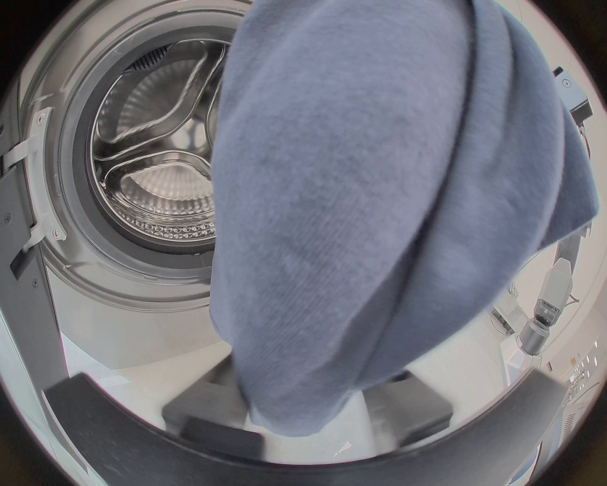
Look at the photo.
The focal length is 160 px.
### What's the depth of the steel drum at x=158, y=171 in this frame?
29.9 cm

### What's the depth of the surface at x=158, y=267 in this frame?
17.1 cm

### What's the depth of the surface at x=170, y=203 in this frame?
35.3 cm

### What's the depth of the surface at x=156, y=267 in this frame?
16.8 cm

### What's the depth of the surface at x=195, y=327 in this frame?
27.4 cm

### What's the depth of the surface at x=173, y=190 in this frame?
34.7 cm

